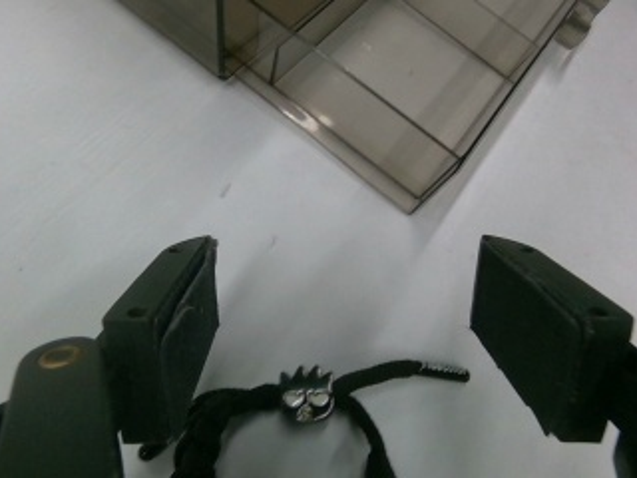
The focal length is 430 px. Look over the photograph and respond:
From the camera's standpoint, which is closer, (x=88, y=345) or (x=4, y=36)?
(x=88, y=345)

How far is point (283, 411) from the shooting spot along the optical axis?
0.12 metres

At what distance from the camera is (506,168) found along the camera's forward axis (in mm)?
159

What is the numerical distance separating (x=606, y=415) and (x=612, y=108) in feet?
0.52

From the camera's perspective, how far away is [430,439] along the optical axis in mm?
121

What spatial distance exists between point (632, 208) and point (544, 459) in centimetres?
9.9

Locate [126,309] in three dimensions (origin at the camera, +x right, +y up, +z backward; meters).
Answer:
(-0.030, -0.011, -0.066)

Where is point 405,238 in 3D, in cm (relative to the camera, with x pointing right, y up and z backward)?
(2.8, 0.0, -14.1)

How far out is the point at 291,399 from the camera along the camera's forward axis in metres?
0.11

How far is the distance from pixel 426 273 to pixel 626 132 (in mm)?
112

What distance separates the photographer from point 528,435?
0.13m

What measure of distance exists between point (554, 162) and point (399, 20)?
0.08 m

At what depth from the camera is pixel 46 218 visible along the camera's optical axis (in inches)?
4.79

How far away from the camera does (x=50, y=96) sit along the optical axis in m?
0.14

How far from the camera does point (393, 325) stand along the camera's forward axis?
0.428 ft

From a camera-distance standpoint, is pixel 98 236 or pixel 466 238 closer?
pixel 98 236

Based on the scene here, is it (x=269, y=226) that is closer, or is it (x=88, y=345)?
(x=88, y=345)
